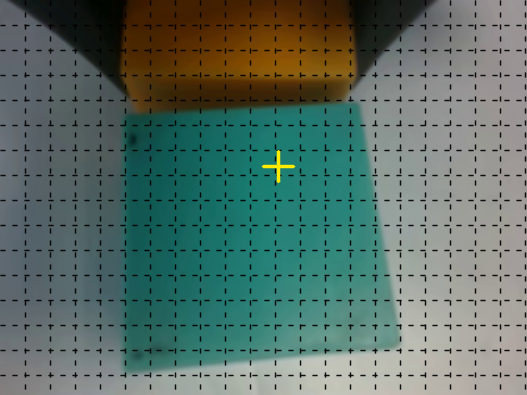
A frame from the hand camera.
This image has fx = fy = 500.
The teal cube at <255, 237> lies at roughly 83 mm from the camera.
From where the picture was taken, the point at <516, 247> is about 114 mm away.
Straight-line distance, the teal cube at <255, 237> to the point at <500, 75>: 83 mm.
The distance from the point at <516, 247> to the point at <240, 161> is 69 mm.
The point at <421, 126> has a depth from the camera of 122 mm.
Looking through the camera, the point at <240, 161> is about 86 mm away.
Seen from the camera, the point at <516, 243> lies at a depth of 114 mm.
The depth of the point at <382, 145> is 121 mm.
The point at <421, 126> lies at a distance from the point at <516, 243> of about 34 mm.
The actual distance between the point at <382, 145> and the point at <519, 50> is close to 45 mm.
